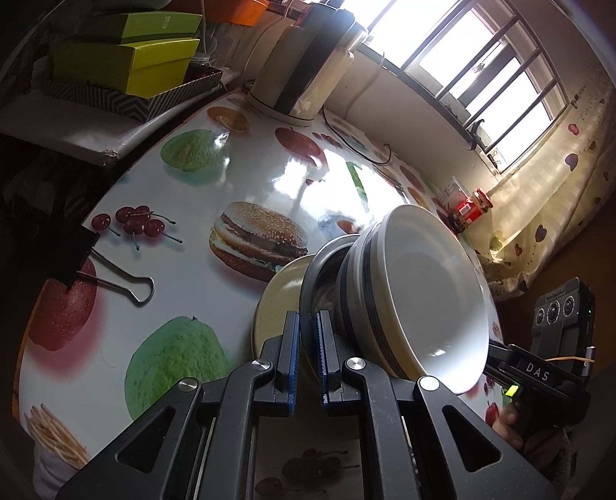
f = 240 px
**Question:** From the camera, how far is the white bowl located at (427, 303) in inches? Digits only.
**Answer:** 5.5

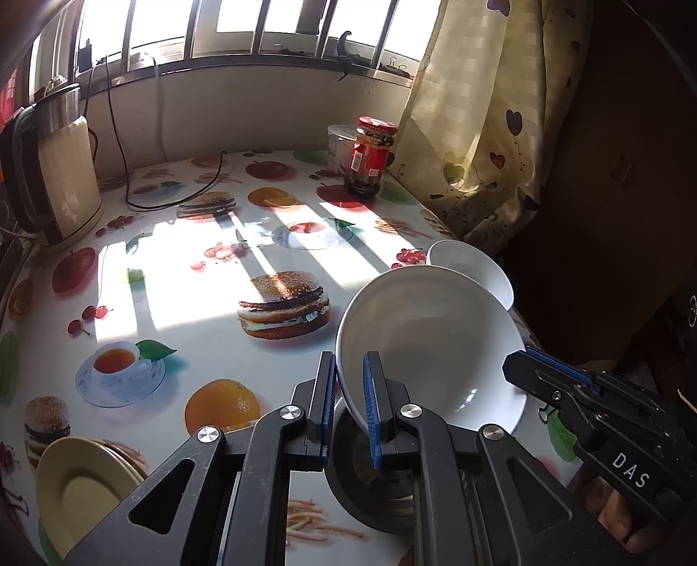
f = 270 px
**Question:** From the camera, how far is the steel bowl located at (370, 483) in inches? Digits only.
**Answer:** 6.6

